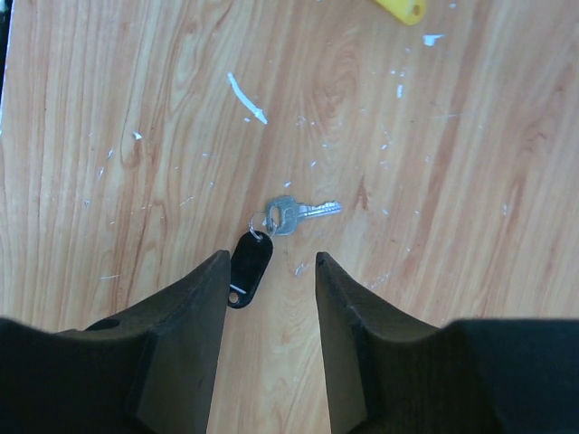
Quick one: the black tag relative to the gripper fingertips, in cm, axes x forward, y right, z up?
6.1, -1.5, -0.8
Using the camera axes x forward, y right, z up, what are the x, y, z coordinates of the silver key in cm?
22.4, 0.5, 0.1
